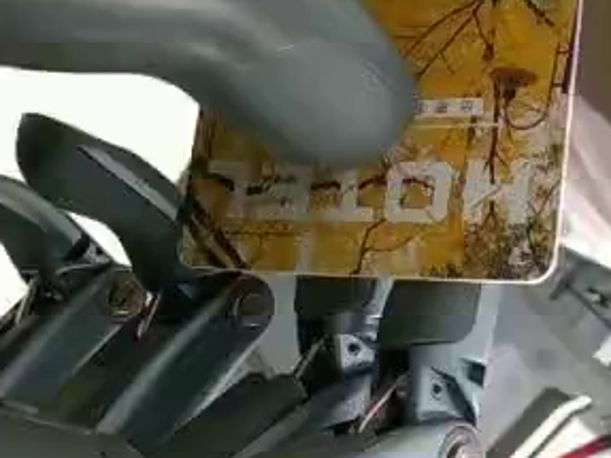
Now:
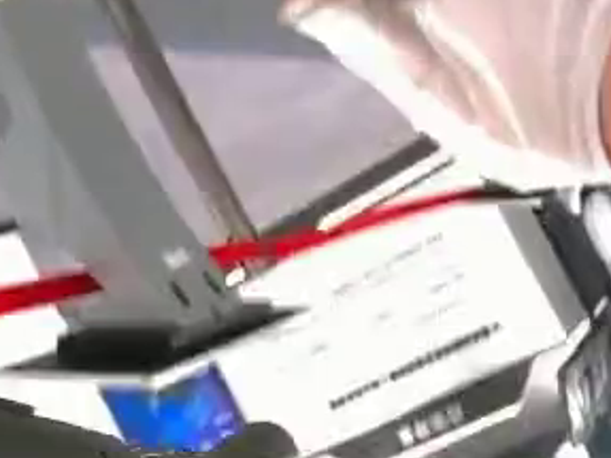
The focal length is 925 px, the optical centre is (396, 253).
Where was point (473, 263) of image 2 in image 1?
out of view
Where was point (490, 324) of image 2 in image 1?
out of view
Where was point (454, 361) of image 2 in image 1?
out of view
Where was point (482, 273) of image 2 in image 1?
out of view
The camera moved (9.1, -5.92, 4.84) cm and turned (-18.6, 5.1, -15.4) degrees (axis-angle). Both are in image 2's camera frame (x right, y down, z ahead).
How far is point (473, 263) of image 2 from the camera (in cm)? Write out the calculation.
In image 1: out of view, so can't triangulate
Depth ≈ 625.9 cm
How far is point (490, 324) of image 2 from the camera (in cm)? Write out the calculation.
In image 1: out of view, so can't triangulate
Depth ≈ 622.1 cm
